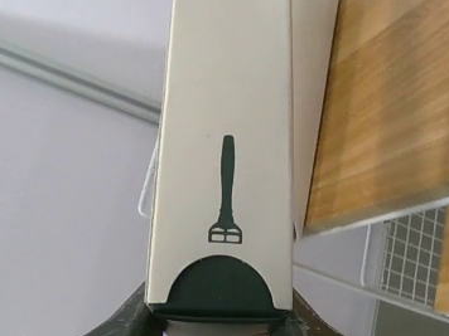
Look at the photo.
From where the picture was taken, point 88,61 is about 0.715 meters away.
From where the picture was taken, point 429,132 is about 0.184 meters away.
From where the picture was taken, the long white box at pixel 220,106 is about 0.126 meters away.
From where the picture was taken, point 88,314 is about 0.691 meters away.
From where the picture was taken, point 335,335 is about 0.097 meters away.
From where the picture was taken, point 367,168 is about 0.214 meters away.
